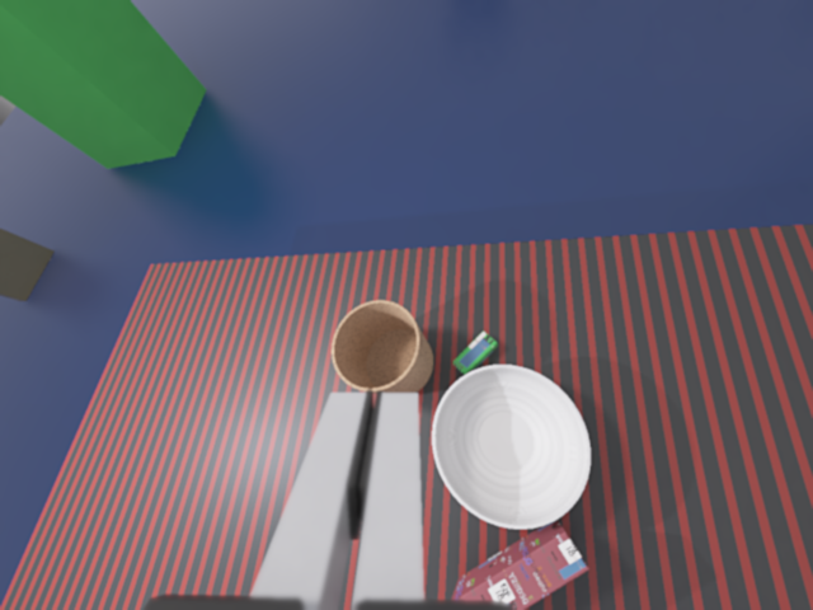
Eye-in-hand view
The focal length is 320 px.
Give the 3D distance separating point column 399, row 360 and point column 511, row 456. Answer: About 166 millimeters
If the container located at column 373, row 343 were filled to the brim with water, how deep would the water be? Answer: About 83 millimeters
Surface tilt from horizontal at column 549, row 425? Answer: About 37 degrees
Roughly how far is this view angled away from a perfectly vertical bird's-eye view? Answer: About 28 degrees
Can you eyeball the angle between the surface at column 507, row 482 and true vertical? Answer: About 58 degrees
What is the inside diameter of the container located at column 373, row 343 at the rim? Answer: About 93 millimeters
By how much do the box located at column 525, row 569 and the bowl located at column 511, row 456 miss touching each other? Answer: About 9 millimeters
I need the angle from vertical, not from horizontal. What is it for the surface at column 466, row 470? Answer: About 48 degrees
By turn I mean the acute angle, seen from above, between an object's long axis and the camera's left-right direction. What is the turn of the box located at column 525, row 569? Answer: About 30 degrees
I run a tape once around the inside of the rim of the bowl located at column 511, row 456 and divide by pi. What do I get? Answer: About 136 millimeters
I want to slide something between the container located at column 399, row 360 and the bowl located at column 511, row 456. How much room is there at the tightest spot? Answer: About 36 millimeters
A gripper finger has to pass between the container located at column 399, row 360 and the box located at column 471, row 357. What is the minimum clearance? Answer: About 26 millimeters
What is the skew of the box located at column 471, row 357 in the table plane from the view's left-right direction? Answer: About 42 degrees
